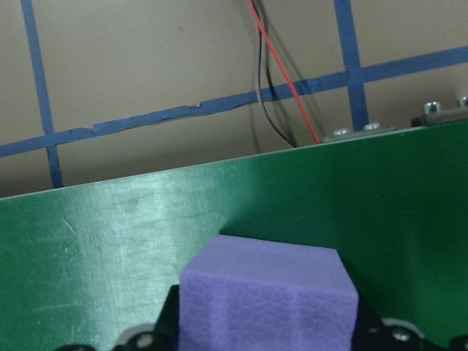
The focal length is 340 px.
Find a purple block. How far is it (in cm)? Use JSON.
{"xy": [268, 307], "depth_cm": 11.9}
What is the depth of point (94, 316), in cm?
19.0
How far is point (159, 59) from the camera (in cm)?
24.9
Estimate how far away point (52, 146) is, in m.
0.28
